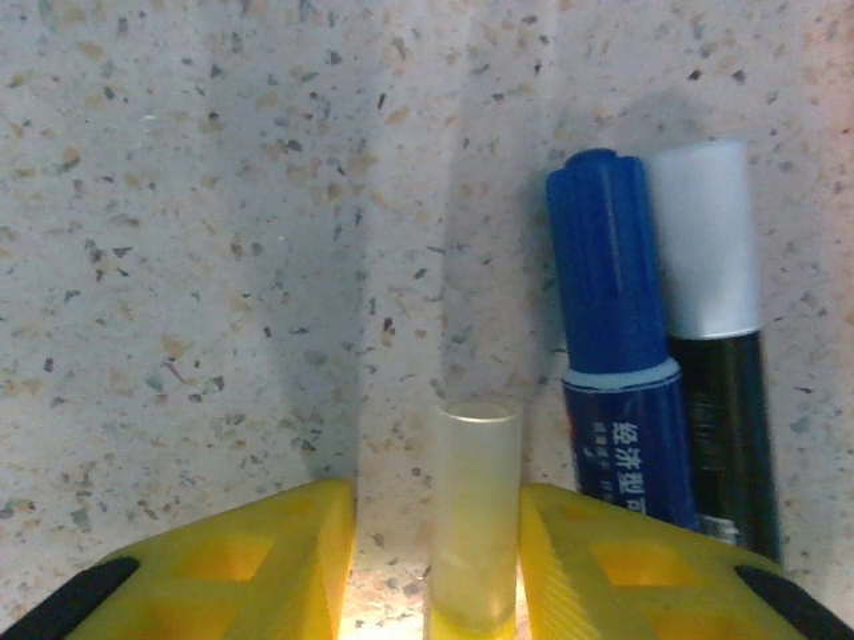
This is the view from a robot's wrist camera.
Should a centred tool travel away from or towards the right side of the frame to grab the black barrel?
Towards.
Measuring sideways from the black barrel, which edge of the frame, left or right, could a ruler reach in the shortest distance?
Right.
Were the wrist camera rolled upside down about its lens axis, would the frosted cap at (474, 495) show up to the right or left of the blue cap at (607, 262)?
Right.
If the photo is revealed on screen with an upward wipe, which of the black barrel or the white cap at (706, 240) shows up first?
The black barrel.
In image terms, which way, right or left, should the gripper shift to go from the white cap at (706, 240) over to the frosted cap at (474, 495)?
Left.
